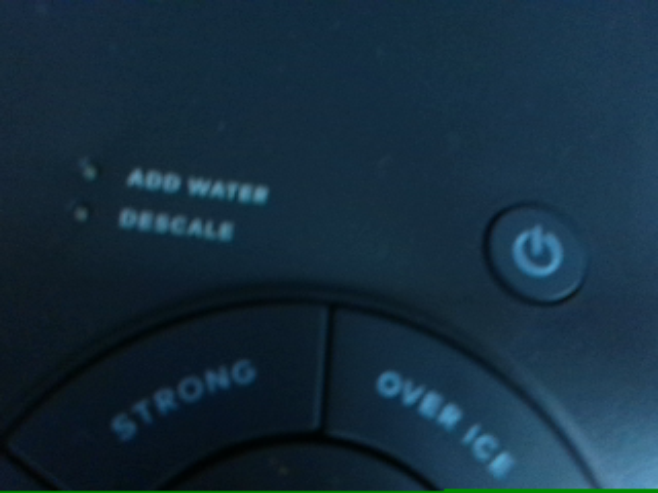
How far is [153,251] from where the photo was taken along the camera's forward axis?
0.214ft

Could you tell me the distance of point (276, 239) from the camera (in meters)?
0.068

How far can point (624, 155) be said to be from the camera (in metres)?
0.080

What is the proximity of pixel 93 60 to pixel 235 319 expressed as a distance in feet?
0.113

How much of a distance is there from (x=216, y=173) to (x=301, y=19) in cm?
2.4

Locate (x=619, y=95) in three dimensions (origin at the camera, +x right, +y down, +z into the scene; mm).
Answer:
(37, -20, 83)

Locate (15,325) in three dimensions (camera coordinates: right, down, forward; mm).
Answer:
(-31, 8, 60)

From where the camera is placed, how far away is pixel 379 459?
6.1 cm

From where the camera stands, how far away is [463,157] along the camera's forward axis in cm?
7.6

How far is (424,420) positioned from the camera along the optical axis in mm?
63

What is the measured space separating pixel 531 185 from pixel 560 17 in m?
0.027

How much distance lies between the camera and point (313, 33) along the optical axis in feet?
0.256

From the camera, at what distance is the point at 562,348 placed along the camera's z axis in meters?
0.069

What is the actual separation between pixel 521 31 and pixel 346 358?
50mm

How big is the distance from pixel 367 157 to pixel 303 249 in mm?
14

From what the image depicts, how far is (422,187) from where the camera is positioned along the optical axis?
2.88 inches

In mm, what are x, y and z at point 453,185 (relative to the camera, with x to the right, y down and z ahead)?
(13, -7, 74)

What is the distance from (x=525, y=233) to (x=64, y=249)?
0.165ft
